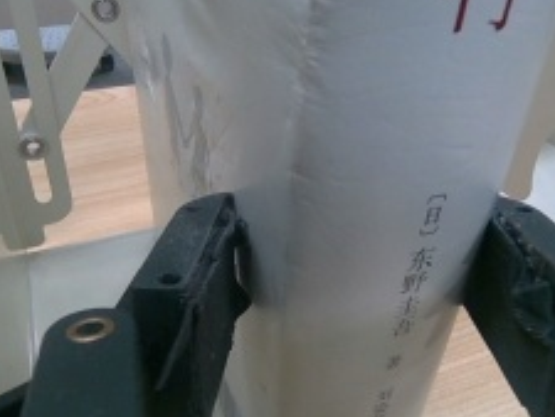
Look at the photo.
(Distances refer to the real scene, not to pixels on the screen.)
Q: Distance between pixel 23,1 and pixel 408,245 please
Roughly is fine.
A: About 0.16 m, straight-line.
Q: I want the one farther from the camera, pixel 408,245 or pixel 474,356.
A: Pixel 474,356 is further.
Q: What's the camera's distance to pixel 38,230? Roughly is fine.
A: That's 0.23 m.
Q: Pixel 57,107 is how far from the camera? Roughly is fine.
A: Estimated at 0.21 m.
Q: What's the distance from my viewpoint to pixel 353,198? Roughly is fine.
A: 0.07 m from the camera.
